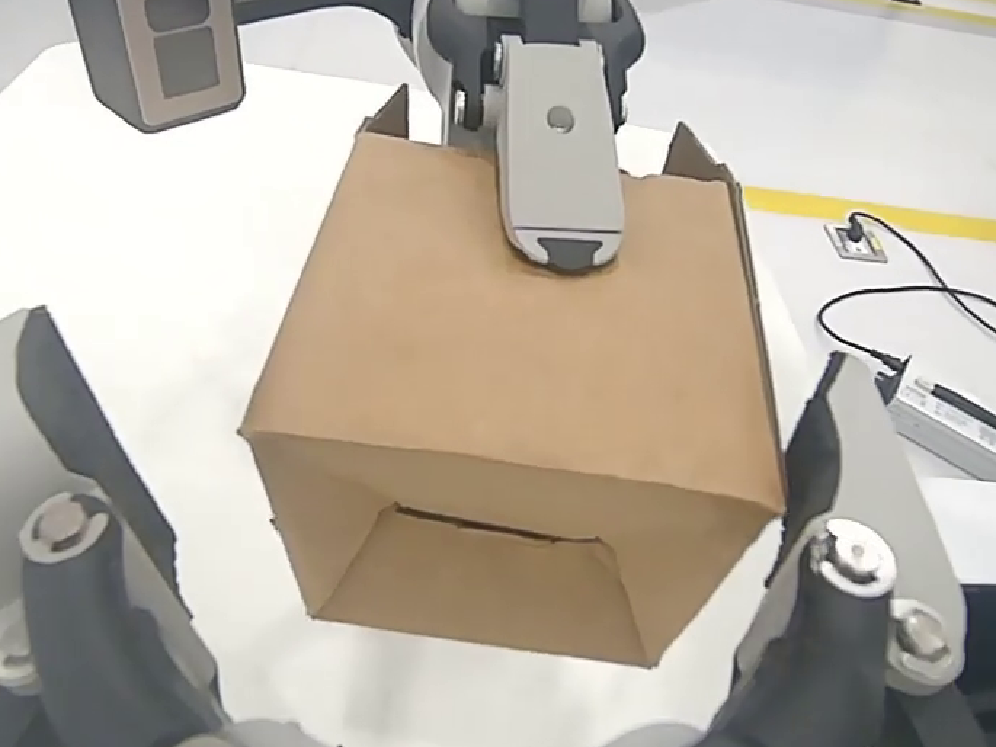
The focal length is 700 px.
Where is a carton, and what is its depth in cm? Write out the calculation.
Location: (511, 332)
Edge pixels: (263, 371), (774, 434)
Apparent size = sqrt((774 - 263)**2 + (434 - 371)**2) = 515 px
Physical size ~ 8.0 cm
Distance = focal length * physical size / apparent size = 700 * 8.0 / 515 = 10.9 cm
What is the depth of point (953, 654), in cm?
7.4
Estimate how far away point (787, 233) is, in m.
1.631
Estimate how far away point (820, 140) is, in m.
1.955
